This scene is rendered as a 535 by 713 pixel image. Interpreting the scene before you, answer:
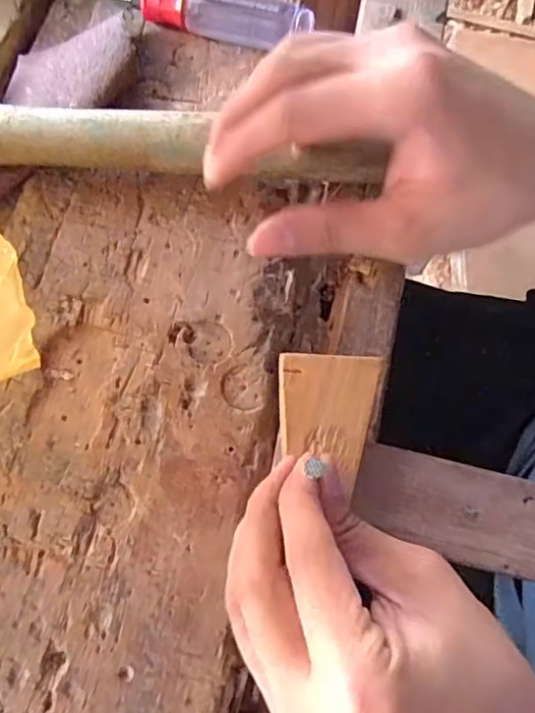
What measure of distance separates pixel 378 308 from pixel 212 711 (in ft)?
0.636

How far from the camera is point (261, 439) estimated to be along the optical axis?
0.265 metres

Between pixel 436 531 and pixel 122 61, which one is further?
pixel 122 61

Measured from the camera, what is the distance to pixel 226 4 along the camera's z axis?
299mm

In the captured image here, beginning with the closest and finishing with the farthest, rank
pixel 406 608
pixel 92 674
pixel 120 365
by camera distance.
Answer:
pixel 406 608 → pixel 92 674 → pixel 120 365

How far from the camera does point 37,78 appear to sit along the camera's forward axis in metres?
0.303

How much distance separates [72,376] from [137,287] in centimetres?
5.2

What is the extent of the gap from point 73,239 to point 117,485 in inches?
4.82

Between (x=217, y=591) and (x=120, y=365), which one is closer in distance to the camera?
(x=217, y=591)

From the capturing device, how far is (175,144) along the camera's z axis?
0.272m

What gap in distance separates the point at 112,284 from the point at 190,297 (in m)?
0.039

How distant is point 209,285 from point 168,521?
10.9 cm

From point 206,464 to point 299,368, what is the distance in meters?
0.059

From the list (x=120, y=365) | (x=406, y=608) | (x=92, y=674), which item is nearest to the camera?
(x=406, y=608)

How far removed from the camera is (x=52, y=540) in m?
0.247

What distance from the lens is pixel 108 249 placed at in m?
0.285

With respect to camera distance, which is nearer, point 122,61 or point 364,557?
point 364,557

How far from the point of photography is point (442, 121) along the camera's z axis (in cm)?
19.6

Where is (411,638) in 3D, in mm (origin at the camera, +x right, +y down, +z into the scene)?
(43, 85, 184)

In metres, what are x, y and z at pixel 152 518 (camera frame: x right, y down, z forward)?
(-0.049, 0.069, 0.250)

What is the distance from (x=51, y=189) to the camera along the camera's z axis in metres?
0.292

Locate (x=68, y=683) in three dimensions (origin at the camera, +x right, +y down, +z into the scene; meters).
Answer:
(-0.079, 0.129, 0.234)

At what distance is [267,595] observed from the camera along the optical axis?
0.192 meters
